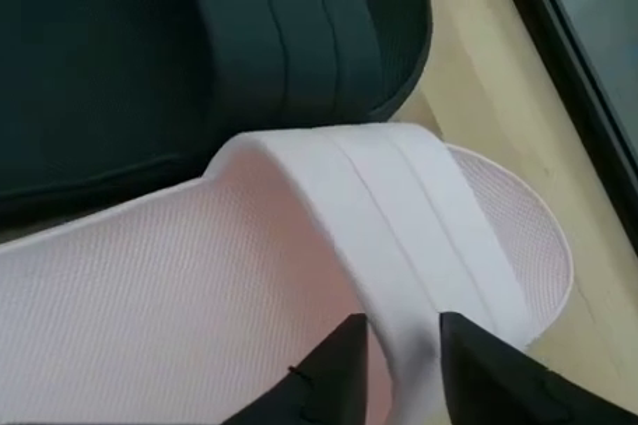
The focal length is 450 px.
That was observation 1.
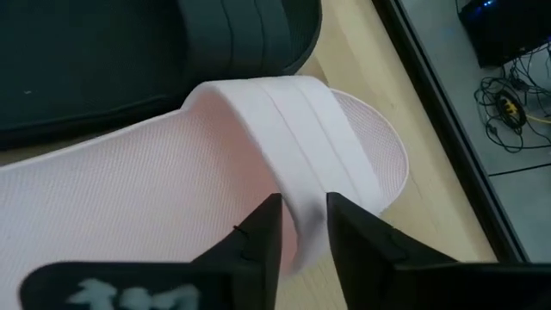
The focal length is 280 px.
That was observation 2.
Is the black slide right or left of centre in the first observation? Left
